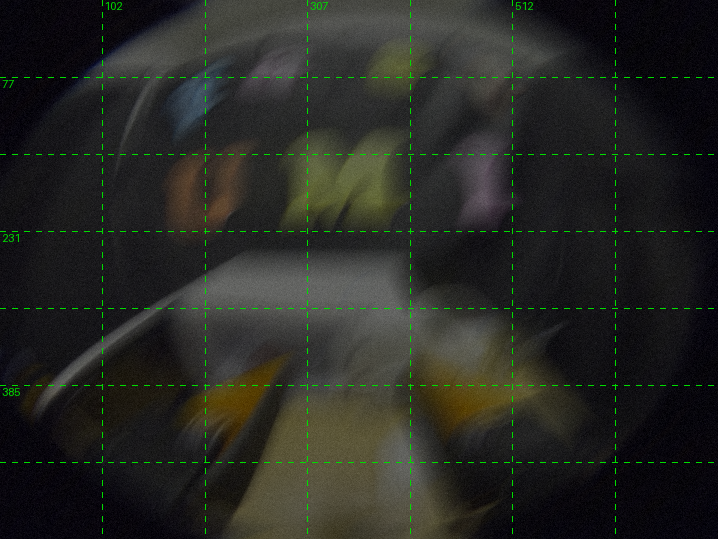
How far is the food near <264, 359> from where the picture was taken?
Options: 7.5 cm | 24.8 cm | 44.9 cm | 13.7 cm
44.9 cm
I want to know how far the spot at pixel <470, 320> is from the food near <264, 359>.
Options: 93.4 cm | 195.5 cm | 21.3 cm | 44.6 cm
44.6 cm
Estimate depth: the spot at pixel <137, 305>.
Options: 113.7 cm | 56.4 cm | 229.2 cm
56.4 cm
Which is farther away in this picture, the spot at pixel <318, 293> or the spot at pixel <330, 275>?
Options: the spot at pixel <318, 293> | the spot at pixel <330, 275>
the spot at pixel <330, 275>
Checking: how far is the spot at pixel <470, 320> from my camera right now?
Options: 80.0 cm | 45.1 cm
45.1 cm
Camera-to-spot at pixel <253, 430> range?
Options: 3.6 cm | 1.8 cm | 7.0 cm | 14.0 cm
7.0 cm
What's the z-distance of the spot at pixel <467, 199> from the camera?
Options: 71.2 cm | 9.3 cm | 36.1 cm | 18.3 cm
71.2 cm
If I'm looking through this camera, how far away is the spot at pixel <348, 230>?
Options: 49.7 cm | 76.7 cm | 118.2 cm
76.7 cm
